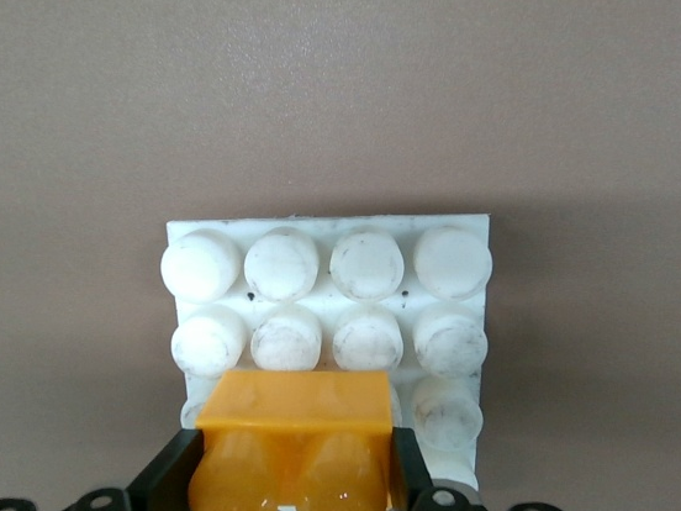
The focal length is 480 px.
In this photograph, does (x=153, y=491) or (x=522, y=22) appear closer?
(x=153, y=491)

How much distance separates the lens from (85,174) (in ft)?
0.63

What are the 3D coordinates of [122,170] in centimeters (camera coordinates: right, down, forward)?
(-8.8, -3.4, 19.0)

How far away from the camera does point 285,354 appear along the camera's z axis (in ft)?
0.59

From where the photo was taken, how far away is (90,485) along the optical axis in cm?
23.0

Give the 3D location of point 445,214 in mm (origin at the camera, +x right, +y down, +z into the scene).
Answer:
(41, -16, 191)

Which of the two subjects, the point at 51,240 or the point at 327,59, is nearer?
the point at 327,59

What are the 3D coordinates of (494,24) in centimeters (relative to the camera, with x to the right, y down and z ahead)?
(5.4, -8.2, 17.3)

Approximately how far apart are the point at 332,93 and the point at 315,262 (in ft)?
0.21

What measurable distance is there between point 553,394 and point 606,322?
0.125 ft

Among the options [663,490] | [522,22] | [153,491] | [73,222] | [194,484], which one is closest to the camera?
[153,491]

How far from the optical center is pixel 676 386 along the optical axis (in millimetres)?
206

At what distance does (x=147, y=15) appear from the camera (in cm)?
17.5

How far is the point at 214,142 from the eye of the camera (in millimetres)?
187

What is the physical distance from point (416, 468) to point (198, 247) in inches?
4.14

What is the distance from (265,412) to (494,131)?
131 millimetres

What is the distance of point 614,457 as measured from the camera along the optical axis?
21.6cm

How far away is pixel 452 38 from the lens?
0.573 feet

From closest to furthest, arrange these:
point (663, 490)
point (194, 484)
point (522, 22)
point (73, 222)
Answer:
point (194, 484) < point (522, 22) < point (73, 222) < point (663, 490)

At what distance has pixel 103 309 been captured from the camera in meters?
0.21

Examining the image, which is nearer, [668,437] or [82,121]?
[82,121]

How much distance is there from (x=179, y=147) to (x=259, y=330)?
7.8 centimetres

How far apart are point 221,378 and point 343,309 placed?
5.4 centimetres
